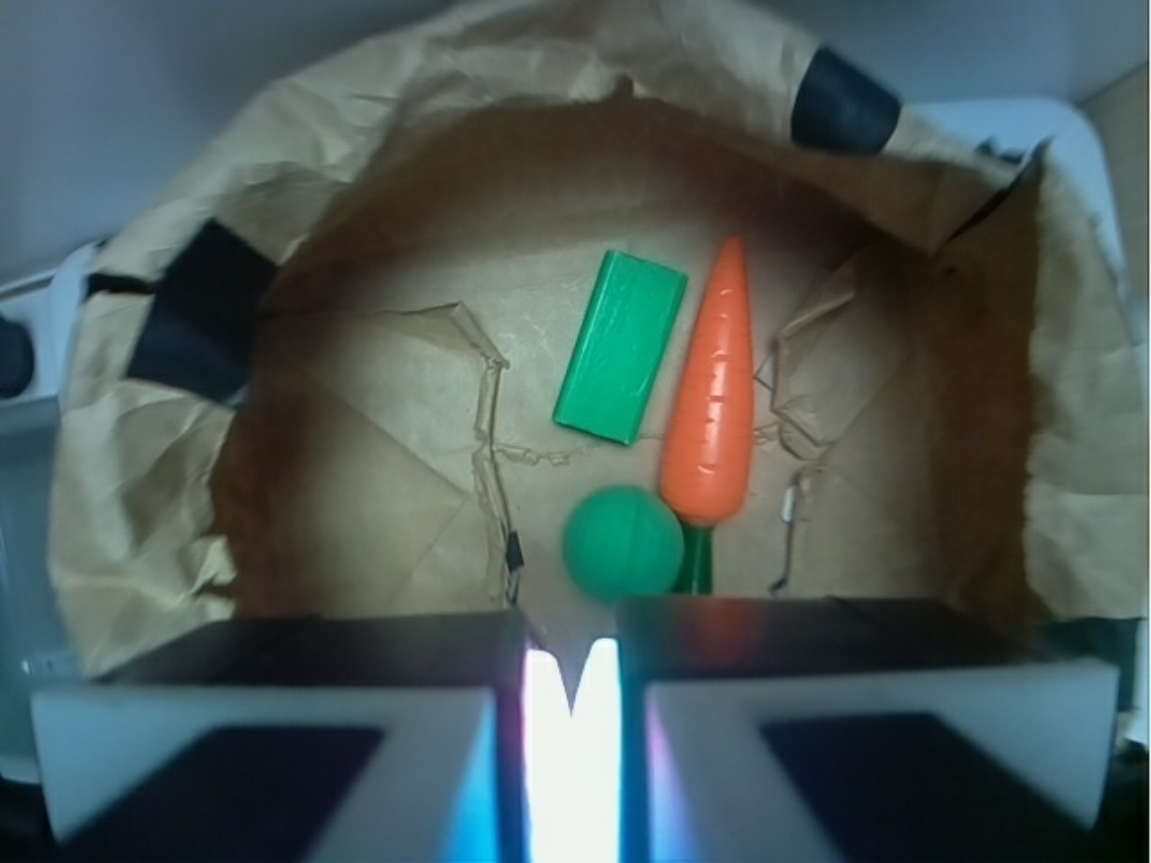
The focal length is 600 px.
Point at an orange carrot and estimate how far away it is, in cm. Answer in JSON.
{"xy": [705, 471], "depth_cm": 19.8}
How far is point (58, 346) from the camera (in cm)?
22.6
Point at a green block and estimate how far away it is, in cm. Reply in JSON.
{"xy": [637, 295], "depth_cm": 19.7}
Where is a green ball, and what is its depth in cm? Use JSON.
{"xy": [621, 534], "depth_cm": 18.9}
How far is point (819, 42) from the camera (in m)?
0.11
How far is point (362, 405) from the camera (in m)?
0.21
